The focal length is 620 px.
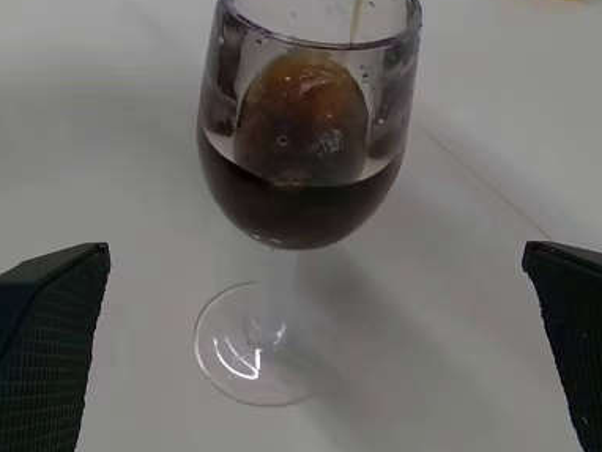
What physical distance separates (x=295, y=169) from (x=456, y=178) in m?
0.228

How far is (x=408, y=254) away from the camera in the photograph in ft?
1.139

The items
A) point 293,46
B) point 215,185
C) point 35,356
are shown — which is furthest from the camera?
point 215,185

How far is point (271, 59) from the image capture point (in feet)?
0.568

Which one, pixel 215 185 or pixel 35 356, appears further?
pixel 215 185

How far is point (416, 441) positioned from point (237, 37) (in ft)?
0.620

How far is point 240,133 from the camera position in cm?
19.0

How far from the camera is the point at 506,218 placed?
0.378m

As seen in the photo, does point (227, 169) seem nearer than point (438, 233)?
Yes

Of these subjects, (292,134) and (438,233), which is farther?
(438,233)

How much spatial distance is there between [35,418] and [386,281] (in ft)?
0.895

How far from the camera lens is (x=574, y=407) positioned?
3.61 inches

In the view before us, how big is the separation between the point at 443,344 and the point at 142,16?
347mm

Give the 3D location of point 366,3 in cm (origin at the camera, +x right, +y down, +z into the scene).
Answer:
(2.1, -7.2, 20.1)

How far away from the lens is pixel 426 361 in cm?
30.3

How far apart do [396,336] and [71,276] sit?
0.242 m

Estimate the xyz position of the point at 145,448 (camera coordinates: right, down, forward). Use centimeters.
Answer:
(-6.4, 9.1, 25.2)

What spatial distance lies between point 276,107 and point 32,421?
128mm

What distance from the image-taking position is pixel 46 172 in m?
0.351

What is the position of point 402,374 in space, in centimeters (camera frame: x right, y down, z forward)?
(4.7, 6.9, 29.6)

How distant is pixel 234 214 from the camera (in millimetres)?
215

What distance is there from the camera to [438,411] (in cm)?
28.5

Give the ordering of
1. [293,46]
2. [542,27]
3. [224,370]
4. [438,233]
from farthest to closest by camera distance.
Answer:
1. [542,27]
2. [438,233]
3. [224,370]
4. [293,46]
